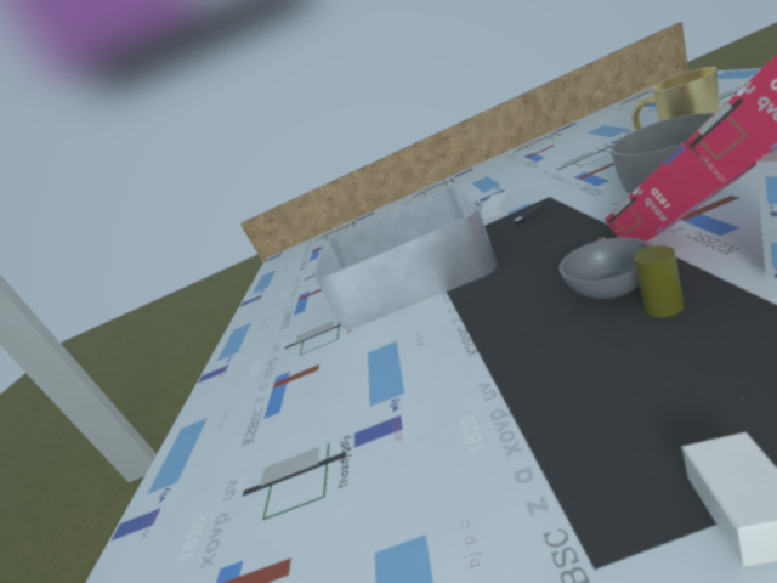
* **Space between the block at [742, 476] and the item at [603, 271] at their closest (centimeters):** 17 centimetres
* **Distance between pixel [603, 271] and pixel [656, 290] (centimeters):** 9 centimetres
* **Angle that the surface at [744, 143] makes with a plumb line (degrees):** 0 deg
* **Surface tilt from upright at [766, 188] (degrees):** 0 deg
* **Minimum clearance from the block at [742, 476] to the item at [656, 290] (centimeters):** 15 centimetres
